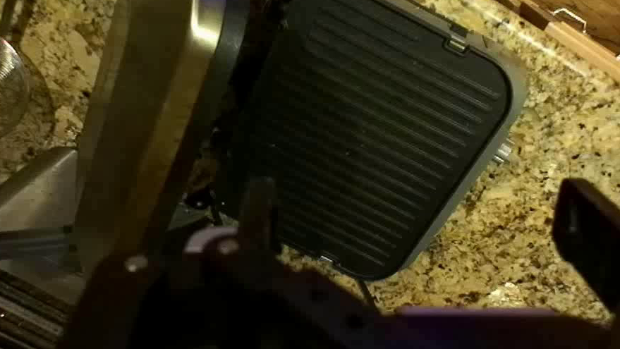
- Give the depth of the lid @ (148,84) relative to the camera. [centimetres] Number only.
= 33.0
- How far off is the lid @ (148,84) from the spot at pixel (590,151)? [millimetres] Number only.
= 499
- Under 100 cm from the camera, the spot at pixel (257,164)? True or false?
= True
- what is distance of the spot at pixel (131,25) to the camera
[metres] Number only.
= 0.358
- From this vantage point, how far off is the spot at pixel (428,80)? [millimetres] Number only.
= 488
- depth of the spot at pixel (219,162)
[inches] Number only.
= 22.6
